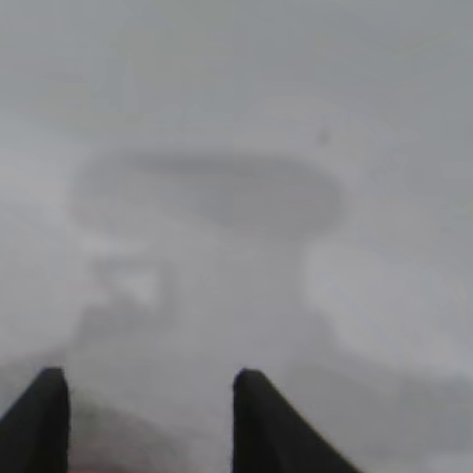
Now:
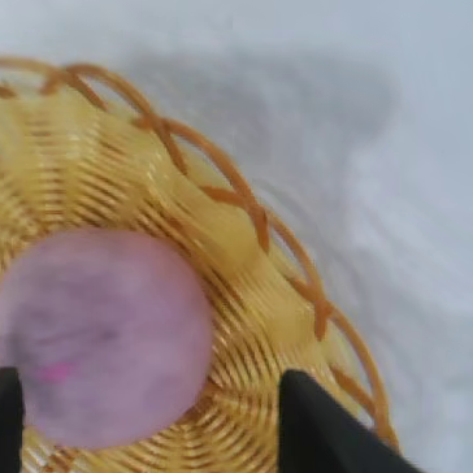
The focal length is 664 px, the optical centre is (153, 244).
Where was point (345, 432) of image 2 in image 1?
on the gripper
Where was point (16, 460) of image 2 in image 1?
on the gripper
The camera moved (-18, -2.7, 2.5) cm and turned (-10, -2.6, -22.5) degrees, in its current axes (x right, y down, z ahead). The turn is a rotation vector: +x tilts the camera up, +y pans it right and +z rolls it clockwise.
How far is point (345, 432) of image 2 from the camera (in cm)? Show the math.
Match in image 1: it moves with the camera, so can't triangulate
Depth by eye ≈ 9.7 cm
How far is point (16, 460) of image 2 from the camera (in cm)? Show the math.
Match in image 1: it moves with the camera, so can't triangulate
Depth by eye ≈ 11.4 cm
